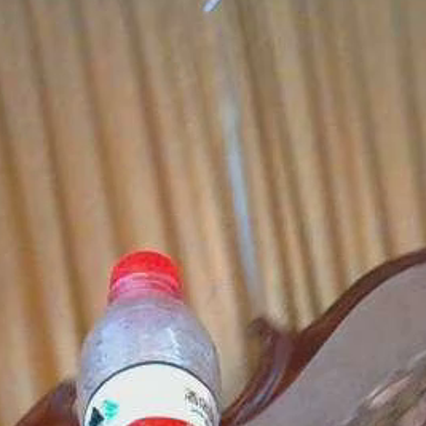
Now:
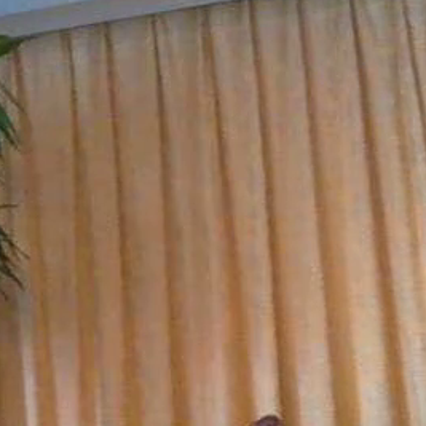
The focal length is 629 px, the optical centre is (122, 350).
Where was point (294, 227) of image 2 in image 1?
[80, 185]
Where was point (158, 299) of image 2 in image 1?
out of view
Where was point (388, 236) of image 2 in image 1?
[171, 191]
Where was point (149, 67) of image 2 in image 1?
out of view
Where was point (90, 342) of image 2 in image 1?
out of view
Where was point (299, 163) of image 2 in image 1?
[79, 119]
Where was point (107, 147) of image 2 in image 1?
out of view
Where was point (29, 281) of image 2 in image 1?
out of view
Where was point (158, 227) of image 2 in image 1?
out of view
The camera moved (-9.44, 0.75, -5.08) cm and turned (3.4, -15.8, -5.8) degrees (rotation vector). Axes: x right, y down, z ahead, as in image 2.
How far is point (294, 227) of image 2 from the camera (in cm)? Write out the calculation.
Same point in image 1: (80, 185)
Lens distortion: small
Without the rotation = (80, 185) rotated by (-3.4, 15.8, 5.8) degrees = (270, 227)
Shift in x = 270 - 294 = -24 px
Pixels from centre = 270 - 122 = 148 px
Depth = (focal length * move right - pixels from centre * move ahead) / shift = (629 * (-9.44) - 148 * (-5.08)) / (-24) = (-5937.76 - (-751.84)) / (-24) = -5185.92 / (-24) = 216.1 cm
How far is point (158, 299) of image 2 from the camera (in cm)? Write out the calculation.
Same point in image 1: out of view, so can't triangulate
Estimated depth: about 227.3 cm
